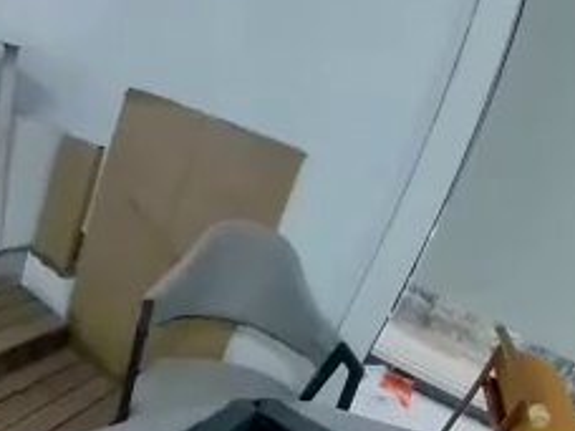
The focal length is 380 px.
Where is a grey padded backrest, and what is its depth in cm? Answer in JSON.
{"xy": [240, 275], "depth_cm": 97.7}
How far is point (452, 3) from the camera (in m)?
0.786
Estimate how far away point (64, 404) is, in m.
1.003
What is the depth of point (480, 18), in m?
0.752
